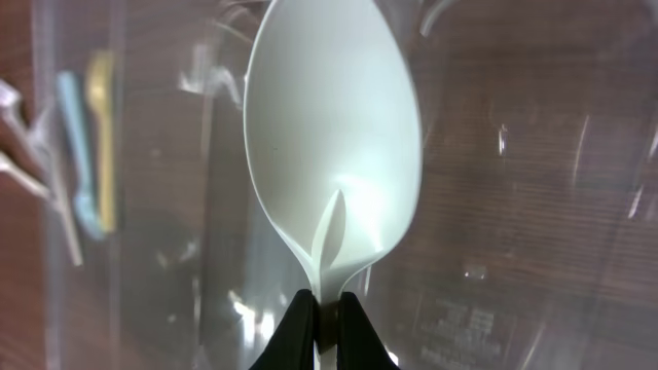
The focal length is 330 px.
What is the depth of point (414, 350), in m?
0.20
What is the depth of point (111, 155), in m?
0.29
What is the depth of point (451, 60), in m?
0.17
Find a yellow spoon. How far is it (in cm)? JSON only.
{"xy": [99, 72], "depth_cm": 28.9}
